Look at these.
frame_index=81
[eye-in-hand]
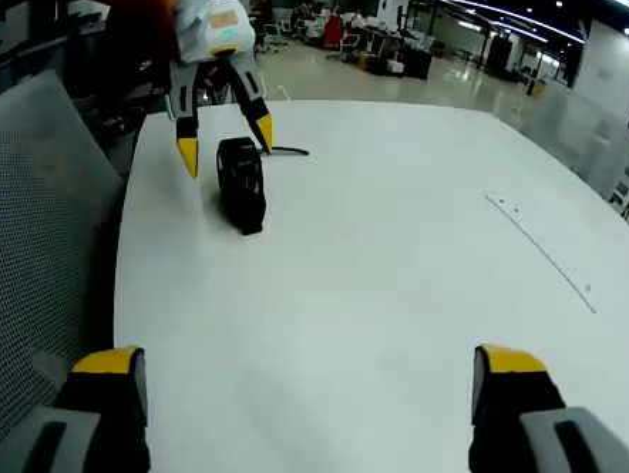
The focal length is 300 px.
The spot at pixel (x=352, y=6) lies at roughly 15.9 feet from the camera.
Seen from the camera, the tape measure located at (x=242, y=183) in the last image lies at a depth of 1.0 feet.
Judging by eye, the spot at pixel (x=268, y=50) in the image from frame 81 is 14.1 feet from the camera.
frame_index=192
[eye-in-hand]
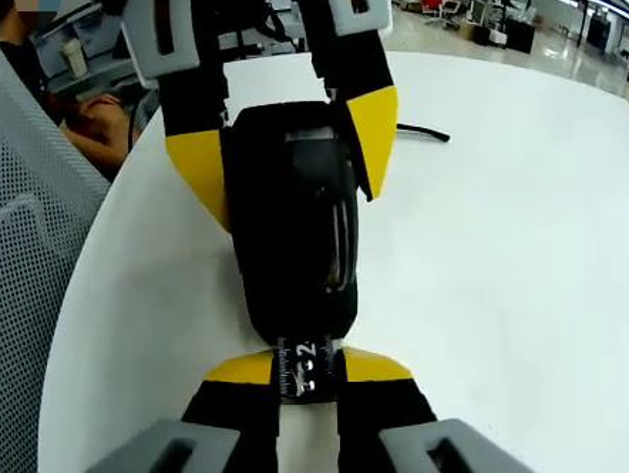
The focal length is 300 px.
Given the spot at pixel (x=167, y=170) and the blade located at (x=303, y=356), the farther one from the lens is the spot at pixel (x=167, y=170).
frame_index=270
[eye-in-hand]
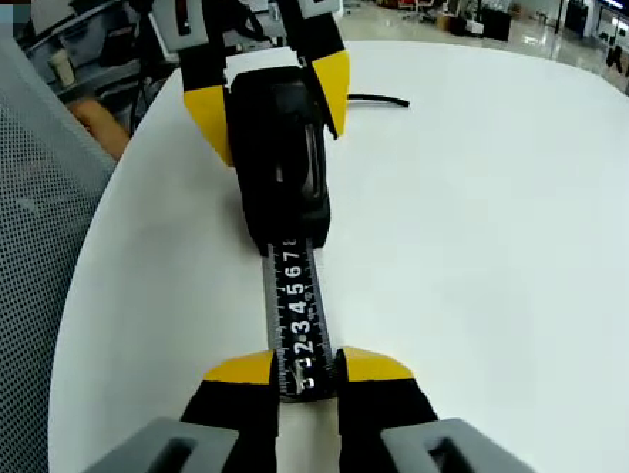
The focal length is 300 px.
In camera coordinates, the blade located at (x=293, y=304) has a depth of 0.4 feet.
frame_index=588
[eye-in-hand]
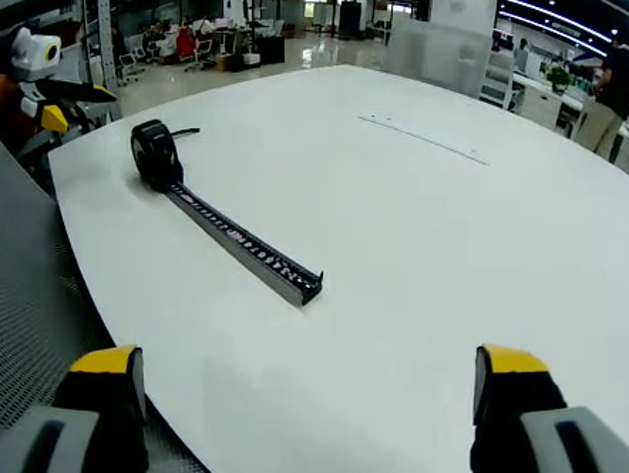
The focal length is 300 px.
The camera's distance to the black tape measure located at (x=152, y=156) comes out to 1.1 feet.
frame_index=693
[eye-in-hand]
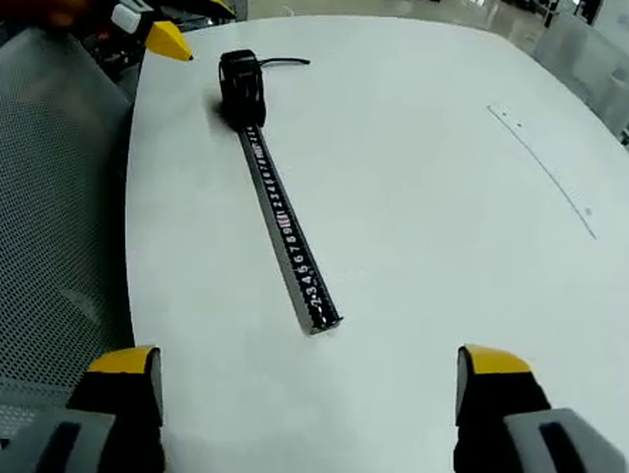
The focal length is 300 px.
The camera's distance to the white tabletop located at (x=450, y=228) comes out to 1.0 feet.
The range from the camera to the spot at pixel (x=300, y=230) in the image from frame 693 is 0.9 feet.
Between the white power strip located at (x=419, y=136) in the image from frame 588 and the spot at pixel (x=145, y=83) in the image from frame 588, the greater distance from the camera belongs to the spot at pixel (x=145, y=83) in the image from frame 588.
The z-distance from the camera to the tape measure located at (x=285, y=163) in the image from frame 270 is 0.4 feet.
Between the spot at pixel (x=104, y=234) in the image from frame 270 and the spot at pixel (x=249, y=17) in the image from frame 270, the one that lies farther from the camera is the spot at pixel (x=249, y=17) in the image from frame 270.
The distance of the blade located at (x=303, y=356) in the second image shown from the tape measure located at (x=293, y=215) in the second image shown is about 0.2 feet.
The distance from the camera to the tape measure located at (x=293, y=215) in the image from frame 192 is 0.3 feet.
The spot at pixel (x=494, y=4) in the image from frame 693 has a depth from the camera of 11.6 feet.
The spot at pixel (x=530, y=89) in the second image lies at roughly 1.2 feet from the camera.
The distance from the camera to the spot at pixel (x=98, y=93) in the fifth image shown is 1.0 feet.
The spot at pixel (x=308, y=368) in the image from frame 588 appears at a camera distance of 0.7 feet.
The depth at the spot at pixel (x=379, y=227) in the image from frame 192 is 0.6 feet.
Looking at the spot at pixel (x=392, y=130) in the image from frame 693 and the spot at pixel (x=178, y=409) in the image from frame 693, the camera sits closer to the spot at pixel (x=178, y=409) in the image from frame 693.
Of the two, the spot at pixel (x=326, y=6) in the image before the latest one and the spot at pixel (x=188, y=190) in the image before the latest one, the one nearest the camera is the spot at pixel (x=188, y=190) in the image before the latest one.
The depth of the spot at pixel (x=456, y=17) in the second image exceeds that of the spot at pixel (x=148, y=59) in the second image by 10.3 feet.
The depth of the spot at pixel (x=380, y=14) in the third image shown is 11.8 feet.
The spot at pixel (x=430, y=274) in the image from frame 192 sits 0.5 feet from the camera.
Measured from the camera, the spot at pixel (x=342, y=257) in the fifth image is 0.9 feet away.
